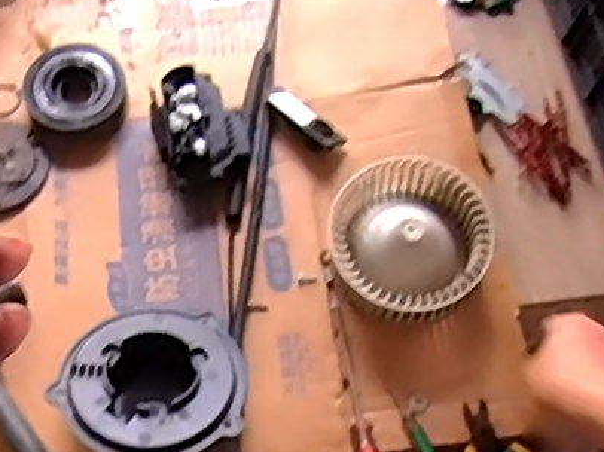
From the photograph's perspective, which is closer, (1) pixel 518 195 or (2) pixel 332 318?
(2) pixel 332 318

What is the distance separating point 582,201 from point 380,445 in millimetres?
342

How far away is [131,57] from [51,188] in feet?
0.588

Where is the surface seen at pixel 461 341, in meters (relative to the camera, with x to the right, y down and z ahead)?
(0.151, 0.108, 0.810)

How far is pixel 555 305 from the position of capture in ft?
2.724

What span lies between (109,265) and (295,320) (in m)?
0.190

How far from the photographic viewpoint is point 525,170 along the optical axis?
0.896 m

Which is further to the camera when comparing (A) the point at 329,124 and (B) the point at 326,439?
(A) the point at 329,124

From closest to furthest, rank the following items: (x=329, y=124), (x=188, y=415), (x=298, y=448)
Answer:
1. (x=188, y=415)
2. (x=298, y=448)
3. (x=329, y=124)

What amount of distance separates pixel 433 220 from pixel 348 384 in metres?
0.169

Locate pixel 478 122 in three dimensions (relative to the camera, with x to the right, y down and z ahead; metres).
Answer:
(0.189, -0.111, 0.908)

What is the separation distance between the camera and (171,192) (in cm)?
85.5

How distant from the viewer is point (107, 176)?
33.87 inches

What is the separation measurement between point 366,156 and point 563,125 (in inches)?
9.23

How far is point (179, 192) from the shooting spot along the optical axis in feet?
2.748

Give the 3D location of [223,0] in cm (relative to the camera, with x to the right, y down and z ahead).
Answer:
(-9.0, -26.1, 95.9)

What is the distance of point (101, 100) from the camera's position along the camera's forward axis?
0.857 metres

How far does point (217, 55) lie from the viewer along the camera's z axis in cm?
92.0

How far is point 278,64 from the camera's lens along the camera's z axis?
0.909 m

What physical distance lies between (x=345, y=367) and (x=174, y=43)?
0.407m

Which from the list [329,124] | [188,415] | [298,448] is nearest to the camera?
[188,415]

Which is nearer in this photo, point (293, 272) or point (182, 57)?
point (293, 272)

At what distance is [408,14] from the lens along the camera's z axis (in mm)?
933
